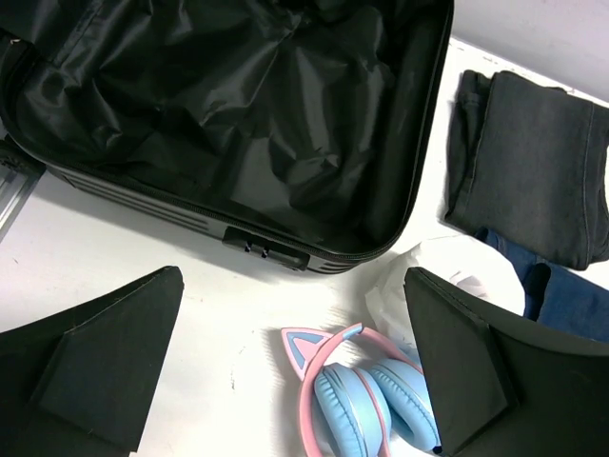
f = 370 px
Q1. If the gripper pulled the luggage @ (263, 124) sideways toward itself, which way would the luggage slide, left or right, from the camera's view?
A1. Right.

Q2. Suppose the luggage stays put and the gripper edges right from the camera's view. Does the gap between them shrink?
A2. No.

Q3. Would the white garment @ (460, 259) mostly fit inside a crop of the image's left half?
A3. No.

